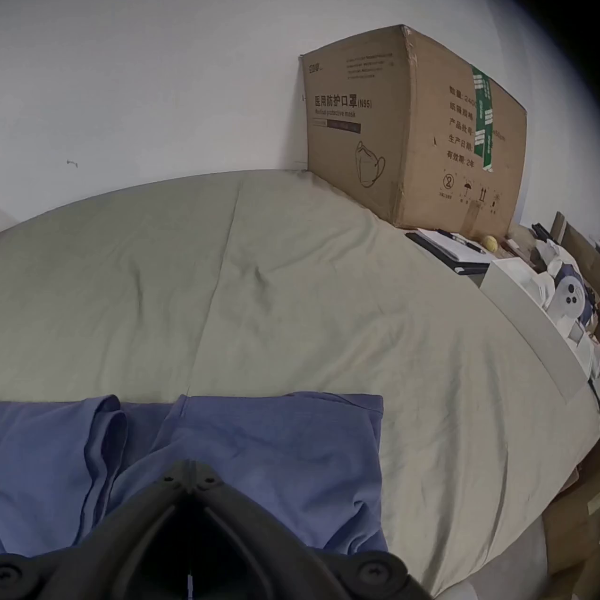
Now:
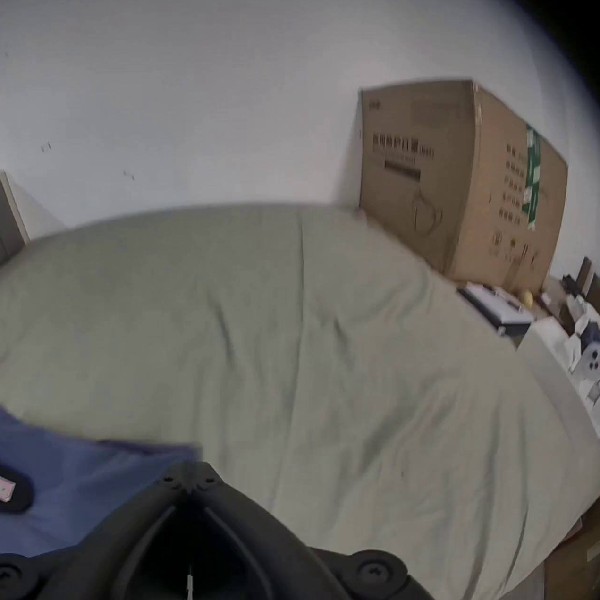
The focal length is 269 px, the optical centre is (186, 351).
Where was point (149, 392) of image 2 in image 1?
[63, 355]
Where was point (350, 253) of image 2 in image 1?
[286, 209]
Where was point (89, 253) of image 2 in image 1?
[34, 242]
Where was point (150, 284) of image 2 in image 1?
[81, 260]
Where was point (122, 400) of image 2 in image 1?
[40, 366]
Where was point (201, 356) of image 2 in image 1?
[114, 317]
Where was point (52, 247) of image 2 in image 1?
[3, 242]
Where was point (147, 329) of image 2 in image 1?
[71, 301]
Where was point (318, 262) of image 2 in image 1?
[249, 219]
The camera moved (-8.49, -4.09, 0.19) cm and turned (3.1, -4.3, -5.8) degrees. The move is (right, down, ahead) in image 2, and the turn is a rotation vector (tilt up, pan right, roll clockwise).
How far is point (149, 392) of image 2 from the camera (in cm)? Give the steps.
In image 1: (63, 355)
Lens distortion: too large to triangulate
Depth ≈ 32.1 cm
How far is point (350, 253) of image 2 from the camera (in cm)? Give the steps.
In image 1: (286, 209)
Lens distortion: too large to triangulate
Depth ≈ 52.6 cm
